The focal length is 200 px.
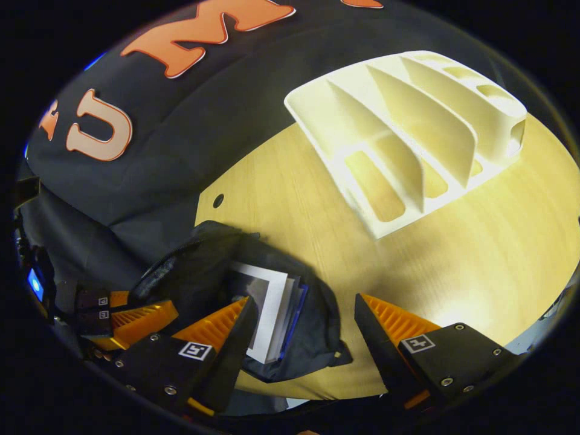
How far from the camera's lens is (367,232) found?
27.9cm

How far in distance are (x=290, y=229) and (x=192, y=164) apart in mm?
473

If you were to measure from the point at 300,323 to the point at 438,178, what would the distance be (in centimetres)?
32.8

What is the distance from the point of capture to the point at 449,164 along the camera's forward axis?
214 mm

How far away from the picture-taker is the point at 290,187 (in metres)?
0.438

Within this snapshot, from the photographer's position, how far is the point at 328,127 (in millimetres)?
322

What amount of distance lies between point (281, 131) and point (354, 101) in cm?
41.2

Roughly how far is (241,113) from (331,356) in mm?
653

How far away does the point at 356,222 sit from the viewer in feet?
0.985

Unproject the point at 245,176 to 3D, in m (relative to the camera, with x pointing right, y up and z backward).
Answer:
(-0.139, 0.147, -0.585)

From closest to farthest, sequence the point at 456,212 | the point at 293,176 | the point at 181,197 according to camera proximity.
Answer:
the point at 456,212, the point at 293,176, the point at 181,197

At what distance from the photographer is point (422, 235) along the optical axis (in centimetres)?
22.3

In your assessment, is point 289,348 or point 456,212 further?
point 289,348

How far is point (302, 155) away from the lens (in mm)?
471

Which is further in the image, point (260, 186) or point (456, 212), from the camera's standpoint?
point (260, 186)

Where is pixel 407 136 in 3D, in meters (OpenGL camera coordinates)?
(0.226, 0.181, -0.296)

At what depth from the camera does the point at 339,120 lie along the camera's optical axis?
310 millimetres
